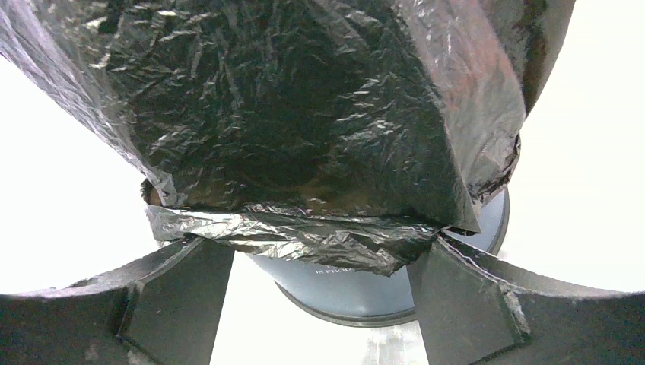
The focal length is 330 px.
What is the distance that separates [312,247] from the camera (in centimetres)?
10.2

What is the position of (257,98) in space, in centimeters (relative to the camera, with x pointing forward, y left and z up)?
(7.8, 1.5, 2.0)

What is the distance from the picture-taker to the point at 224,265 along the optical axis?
128 mm

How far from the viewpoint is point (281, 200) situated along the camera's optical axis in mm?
101

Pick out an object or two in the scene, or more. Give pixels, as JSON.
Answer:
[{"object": "dark navy-blue cylindrical trash bin", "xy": [357, 292]}]

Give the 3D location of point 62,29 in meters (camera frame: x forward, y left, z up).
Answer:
(0.066, 0.052, 0.031)

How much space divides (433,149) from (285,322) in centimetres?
23.3

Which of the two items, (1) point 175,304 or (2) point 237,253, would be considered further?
(2) point 237,253

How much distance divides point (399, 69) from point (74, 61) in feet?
0.232

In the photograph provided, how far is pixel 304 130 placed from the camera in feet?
0.277

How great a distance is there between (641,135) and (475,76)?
0.275 meters

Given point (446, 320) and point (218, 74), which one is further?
point (446, 320)

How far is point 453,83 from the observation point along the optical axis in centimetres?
7.9

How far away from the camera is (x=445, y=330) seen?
9.7 centimetres

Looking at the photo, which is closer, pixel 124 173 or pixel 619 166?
pixel 619 166

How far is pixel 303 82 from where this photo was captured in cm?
7.5

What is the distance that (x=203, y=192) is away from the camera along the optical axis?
3.94 inches

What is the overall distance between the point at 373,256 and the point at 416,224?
0.057 ft
